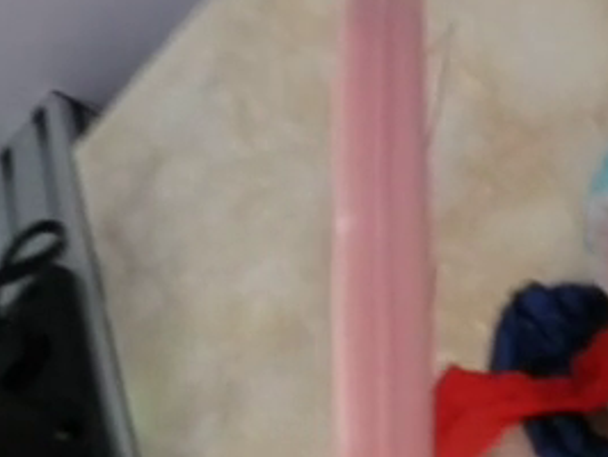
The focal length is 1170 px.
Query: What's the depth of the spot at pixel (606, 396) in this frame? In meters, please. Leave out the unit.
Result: 0.273
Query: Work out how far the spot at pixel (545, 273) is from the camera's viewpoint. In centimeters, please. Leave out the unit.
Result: 31.7
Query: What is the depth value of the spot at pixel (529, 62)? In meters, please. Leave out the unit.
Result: 0.354
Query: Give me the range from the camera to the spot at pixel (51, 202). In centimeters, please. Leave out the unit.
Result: 54.4
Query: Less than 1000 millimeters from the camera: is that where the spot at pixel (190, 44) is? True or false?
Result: true
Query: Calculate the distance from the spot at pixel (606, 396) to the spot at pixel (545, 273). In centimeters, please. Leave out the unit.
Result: 5.2
